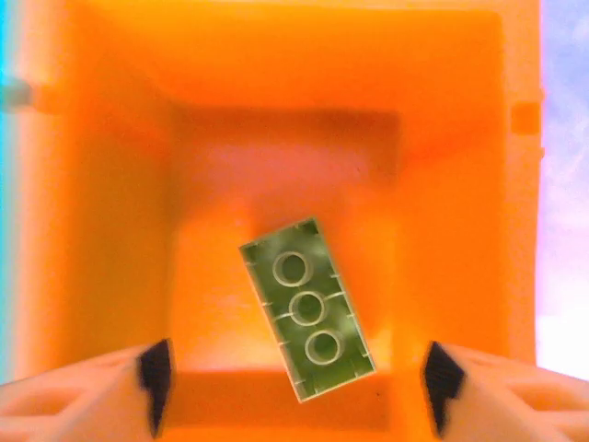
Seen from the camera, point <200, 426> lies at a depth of 0.160 m.
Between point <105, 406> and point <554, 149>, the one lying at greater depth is point <554, 149>.
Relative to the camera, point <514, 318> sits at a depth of 0.099 m.
